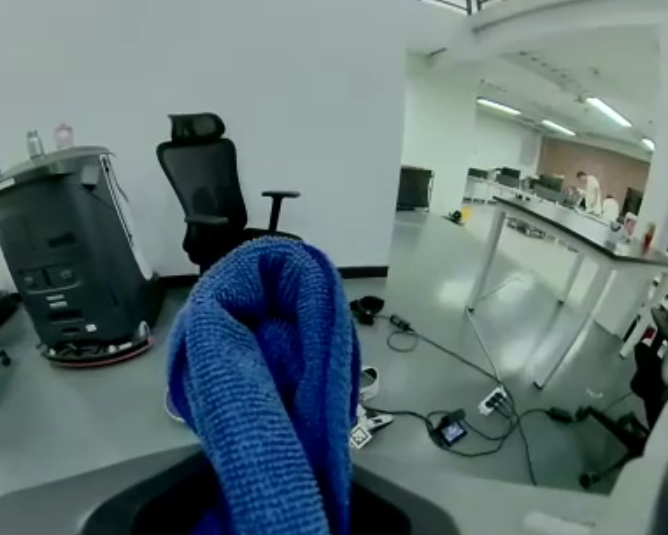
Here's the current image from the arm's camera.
Q: The spot at 335,388 and the grey machine at 60,255: which one is nearer to the camera?
A: the spot at 335,388
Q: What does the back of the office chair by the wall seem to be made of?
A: Black mesh
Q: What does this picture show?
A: A bunched-up blue cloth is in the foreground of an office-like room with a mesh-backed chair, a dark machine, a table and cables on the floor.
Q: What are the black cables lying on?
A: The floor
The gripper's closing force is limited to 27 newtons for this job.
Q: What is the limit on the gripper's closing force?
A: The closing force is limited to 27 newtons.
